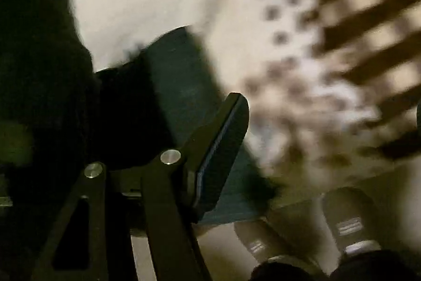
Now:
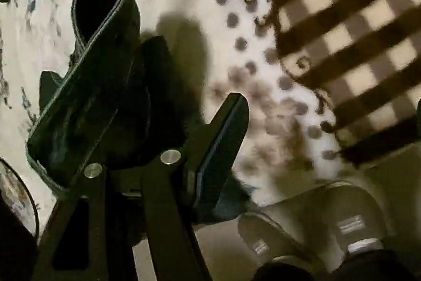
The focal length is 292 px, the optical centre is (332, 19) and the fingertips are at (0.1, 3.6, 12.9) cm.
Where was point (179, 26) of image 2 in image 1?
[212, 16]
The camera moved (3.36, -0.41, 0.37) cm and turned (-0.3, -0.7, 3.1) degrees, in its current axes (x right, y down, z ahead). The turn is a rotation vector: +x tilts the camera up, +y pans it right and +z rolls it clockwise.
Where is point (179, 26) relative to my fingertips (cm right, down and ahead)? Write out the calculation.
In image 1: (212, 16)
Lens distortion: too large to triangulate
Depth ≈ 22.1 cm
Right of the camera ≈ -12.9 cm
Down from the camera ≈ 0.6 cm
From the fingertips = (right, down, depth) - fingertips = (-12.9, 0.6, 22.1) - (0.1, 3.6, 12.9) = (-13.0, -3.0, 9.2) cm
Between the fingers? no
